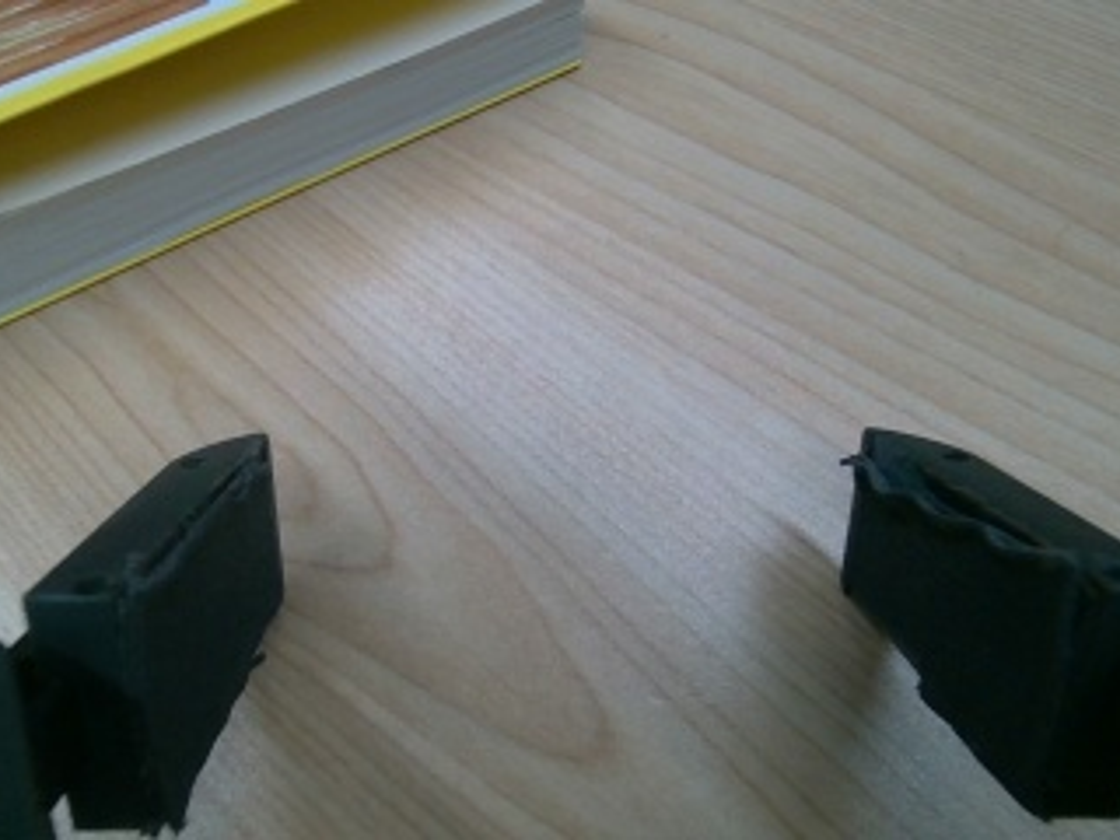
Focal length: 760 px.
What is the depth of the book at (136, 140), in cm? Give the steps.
Real size ≈ 3.3 cm
Edge pixels: (96, 48), (180, 240)
Apparent size = √((180 − 96)² + (240 − 48)²) = 210 px
Distance from the camera = focal length × real size ÷ apparent size = 760 × 3.3 ÷ 210 = 11.9 cm
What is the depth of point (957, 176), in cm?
14.2
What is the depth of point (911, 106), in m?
0.151
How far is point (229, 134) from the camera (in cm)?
12.7
